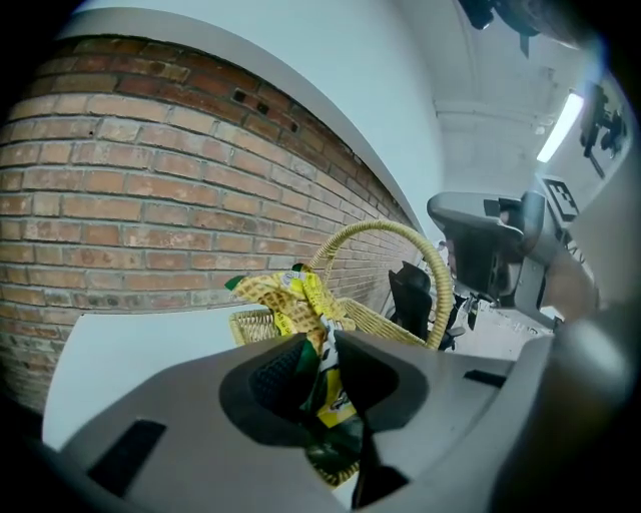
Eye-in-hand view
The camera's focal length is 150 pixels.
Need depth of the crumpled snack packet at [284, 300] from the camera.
111 mm
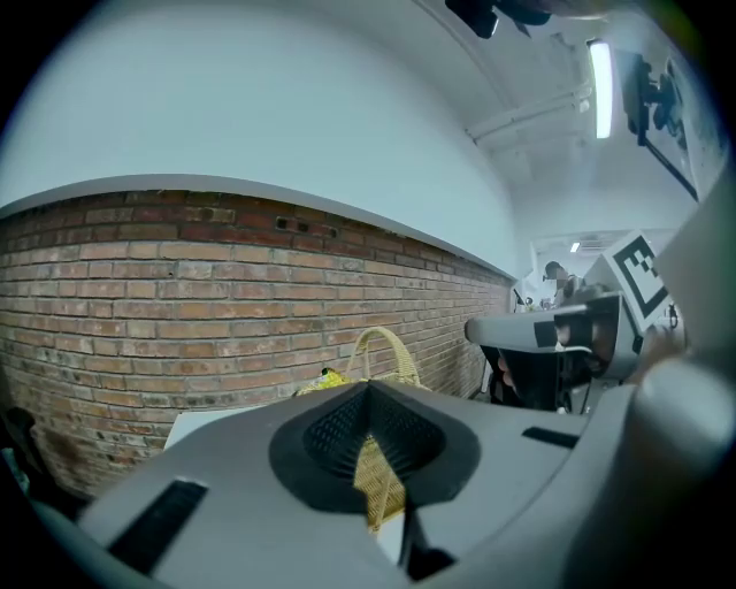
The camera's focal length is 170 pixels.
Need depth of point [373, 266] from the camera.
751 mm
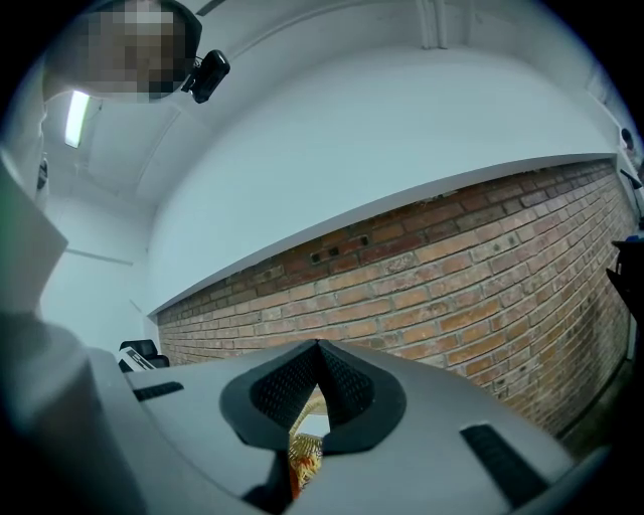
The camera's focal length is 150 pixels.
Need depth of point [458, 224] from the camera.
408 mm
